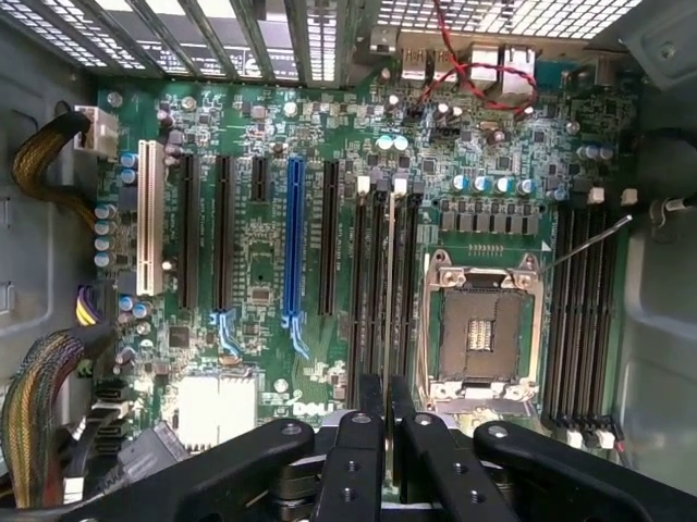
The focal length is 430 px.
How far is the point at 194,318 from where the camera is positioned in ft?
0.835

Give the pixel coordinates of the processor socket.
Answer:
[479,325]

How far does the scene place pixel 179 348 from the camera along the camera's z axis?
25.6 cm

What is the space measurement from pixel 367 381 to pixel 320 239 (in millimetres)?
126

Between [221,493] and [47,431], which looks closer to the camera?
[221,493]

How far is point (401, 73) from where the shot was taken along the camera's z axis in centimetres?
23.9

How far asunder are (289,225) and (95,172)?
11.5cm

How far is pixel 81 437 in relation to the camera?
227mm

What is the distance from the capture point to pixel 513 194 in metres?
0.259

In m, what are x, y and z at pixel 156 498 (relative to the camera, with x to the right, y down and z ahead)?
(-0.034, 0.041, 0.075)

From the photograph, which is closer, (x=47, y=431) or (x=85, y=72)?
(x=47, y=431)

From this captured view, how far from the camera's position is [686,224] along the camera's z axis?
0.227 meters

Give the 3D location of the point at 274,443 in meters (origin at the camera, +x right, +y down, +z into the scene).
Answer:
(-0.016, 0.040, 0.096)

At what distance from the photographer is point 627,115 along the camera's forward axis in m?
0.261

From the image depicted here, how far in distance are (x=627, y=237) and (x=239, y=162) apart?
0.243m

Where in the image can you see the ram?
(389, 282)

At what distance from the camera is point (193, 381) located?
0.822 feet

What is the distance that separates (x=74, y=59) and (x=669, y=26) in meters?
0.282

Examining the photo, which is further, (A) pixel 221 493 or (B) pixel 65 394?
(B) pixel 65 394
